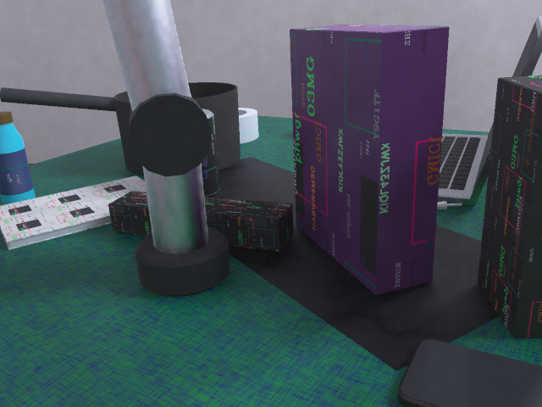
the box at (539, 201) camera range: 348 mm
viewer distance to the book at (61, 212): 643 mm
depth at pixel (531, 114): 344 mm
